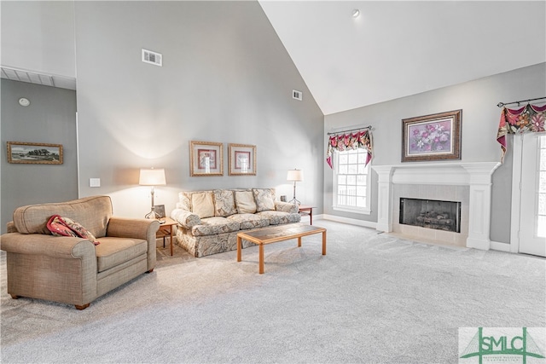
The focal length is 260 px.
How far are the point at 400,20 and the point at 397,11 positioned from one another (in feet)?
0.47

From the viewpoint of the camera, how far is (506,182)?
13.3ft

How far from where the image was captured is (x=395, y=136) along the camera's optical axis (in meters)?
5.44

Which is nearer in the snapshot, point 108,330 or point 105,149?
point 108,330

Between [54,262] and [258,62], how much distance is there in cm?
499

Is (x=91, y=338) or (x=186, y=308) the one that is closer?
(x=91, y=338)

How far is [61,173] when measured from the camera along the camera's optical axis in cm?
459

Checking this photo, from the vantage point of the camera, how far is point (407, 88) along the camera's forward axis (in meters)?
5.10

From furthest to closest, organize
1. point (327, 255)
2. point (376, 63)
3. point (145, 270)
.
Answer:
point (376, 63) > point (327, 255) > point (145, 270)

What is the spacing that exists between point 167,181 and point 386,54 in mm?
4621

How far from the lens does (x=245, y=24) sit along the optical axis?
5.37 meters

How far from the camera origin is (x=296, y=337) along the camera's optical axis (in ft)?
6.51

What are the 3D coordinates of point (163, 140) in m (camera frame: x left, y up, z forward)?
(1.91, 0.73, 4.52)

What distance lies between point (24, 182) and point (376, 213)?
6634 mm

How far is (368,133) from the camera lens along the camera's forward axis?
5.81 meters

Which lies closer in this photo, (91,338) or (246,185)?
(91,338)

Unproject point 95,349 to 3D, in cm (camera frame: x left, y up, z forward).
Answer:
(126, -119, 184)

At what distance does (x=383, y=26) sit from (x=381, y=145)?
2295mm

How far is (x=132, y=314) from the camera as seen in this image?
2297mm

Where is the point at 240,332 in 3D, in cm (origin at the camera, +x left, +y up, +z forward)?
(26, -118, 204)

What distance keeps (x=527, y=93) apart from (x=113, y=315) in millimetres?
5995

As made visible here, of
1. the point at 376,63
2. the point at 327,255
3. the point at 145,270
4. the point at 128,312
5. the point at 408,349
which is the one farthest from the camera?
the point at 376,63

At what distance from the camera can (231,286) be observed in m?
2.87
